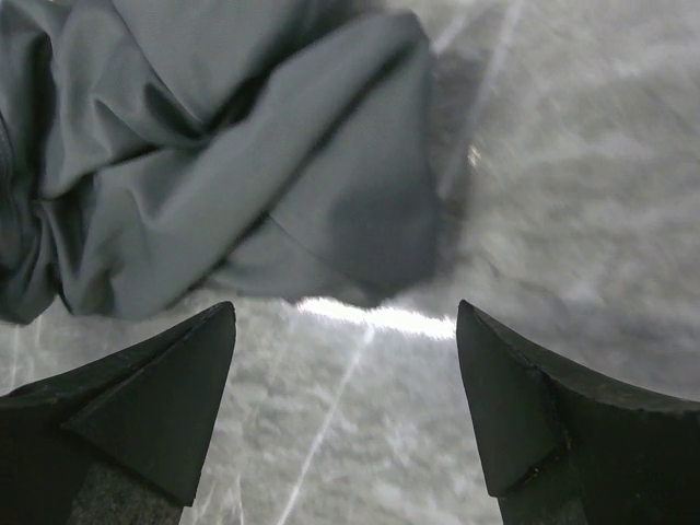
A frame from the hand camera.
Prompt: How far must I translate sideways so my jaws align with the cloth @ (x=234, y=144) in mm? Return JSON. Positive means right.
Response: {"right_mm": -46}

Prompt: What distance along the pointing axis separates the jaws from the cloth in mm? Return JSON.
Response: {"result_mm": 67}

